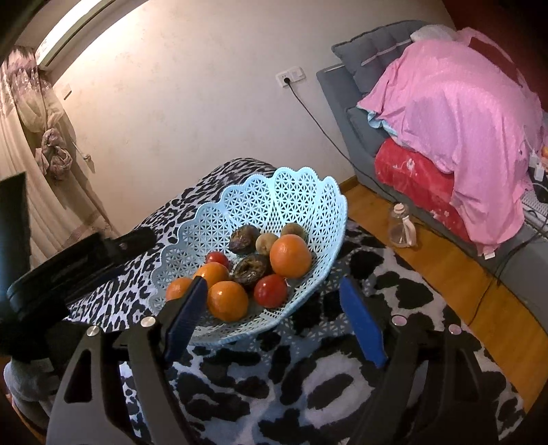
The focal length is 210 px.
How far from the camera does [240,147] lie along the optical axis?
1206 millimetres

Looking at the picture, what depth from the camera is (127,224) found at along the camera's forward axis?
1.23 m

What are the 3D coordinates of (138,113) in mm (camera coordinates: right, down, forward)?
(-798, -664, 946)

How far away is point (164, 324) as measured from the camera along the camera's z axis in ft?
0.24

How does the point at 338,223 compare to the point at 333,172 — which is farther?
the point at 333,172

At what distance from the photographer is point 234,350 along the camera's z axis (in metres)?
0.15

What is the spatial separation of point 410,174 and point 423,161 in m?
0.10

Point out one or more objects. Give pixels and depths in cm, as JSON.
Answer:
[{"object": "larger orange", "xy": [290, 256], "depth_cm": 17.0}]

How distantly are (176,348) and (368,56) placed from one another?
4.689 feet

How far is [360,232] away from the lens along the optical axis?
0.656 feet

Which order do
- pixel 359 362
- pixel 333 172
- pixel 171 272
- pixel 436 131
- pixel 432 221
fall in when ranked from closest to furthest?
pixel 359 362 → pixel 171 272 → pixel 436 131 → pixel 432 221 → pixel 333 172

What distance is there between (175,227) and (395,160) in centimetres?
104.4

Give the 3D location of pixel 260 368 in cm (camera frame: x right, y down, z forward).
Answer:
(-0.8, 10.8, 13.1)

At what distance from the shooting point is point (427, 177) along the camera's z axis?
0.74 metres

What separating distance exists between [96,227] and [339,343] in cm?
157.5

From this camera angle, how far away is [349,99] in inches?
42.06

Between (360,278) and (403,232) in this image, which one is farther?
(403,232)

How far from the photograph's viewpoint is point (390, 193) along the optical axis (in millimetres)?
1101
